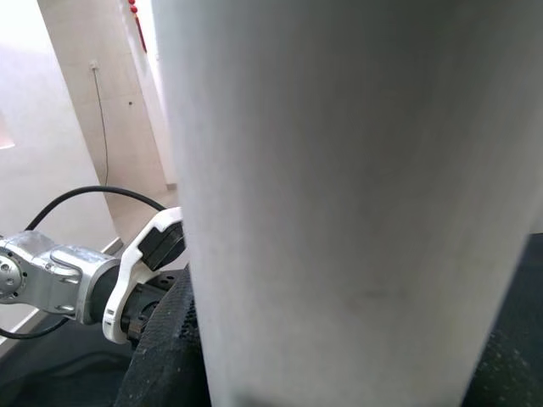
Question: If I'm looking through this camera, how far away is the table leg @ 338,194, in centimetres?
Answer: It's 4.8 cm away.

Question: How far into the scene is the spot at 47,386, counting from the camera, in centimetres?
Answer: Approximately 32.4 cm.

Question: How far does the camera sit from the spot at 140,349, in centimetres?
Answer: Close to 6.4 cm.

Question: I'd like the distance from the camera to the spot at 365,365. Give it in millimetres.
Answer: 59 mm or so.

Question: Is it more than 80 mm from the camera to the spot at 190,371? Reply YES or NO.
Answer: NO

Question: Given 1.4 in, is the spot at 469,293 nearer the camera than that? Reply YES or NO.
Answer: NO

